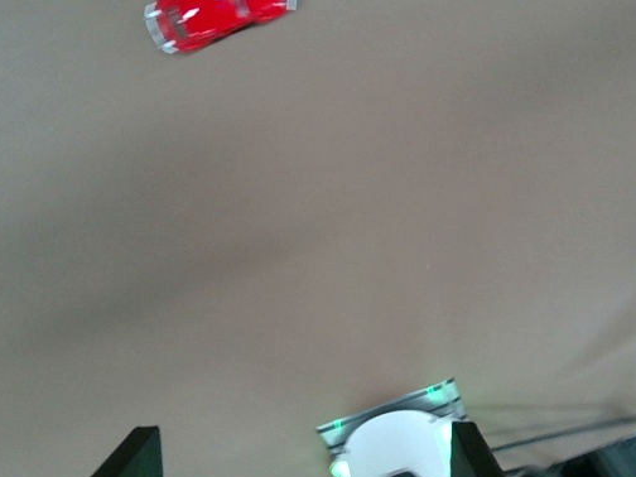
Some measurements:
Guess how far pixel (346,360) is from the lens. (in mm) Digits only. 606
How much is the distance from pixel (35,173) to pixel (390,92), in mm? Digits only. 335
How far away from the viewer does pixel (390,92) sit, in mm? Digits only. 453
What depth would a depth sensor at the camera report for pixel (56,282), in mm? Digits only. 514
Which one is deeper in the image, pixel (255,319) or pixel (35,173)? pixel (255,319)
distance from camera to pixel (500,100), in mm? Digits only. 465
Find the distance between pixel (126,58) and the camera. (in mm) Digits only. 420
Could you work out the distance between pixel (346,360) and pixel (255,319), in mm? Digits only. 129
